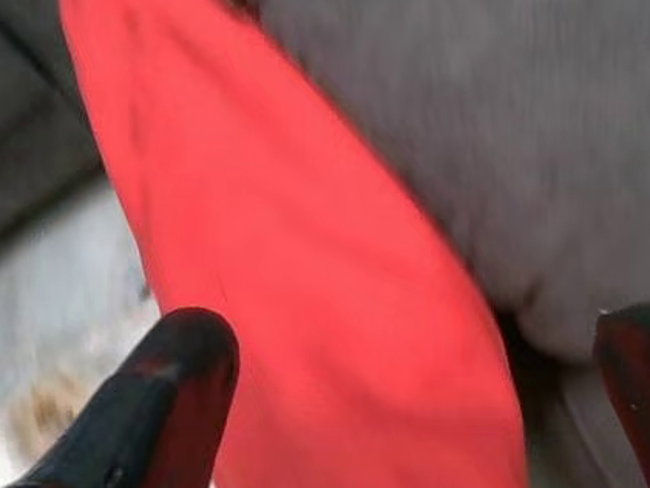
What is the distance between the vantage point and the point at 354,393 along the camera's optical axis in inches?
6.71

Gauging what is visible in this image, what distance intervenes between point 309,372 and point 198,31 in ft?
0.535

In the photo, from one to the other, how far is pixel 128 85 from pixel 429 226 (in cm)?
16.3

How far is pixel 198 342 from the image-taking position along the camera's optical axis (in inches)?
3.51

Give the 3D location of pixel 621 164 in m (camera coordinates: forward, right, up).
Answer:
(0.185, 0.087, 0.023)

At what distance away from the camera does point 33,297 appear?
37.83 inches

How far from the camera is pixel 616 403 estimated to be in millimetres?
101

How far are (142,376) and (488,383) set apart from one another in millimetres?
140

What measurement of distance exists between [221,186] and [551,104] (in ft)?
0.371

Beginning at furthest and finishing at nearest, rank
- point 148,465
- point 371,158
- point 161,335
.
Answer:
point 371,158
point 161,335
point 148,465

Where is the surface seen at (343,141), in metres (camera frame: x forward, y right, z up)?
(0.222, 0.006, 0.036)

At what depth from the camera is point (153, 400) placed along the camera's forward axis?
7.0 centimetres

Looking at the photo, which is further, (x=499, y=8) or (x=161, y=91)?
(x=161, y=91)

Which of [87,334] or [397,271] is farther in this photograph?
[87,334]

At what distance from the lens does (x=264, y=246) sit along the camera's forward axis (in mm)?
205

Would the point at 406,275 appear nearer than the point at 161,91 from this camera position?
Yes

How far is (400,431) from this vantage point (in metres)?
0.165

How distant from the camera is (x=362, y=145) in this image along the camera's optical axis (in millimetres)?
221

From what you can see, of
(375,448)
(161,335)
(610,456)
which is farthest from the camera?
(610,456)

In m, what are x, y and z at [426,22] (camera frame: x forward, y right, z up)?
(0.195, 0.031, 0.067)

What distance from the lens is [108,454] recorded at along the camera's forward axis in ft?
0.204

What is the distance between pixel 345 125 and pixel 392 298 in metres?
0.068

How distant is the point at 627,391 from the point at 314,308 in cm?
10.5
